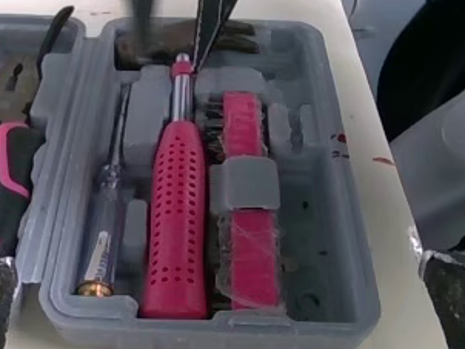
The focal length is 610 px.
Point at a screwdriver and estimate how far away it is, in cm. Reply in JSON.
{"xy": [174, 282], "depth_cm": 21.6}
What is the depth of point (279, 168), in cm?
26.4
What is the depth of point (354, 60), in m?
0.34
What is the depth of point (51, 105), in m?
0.28
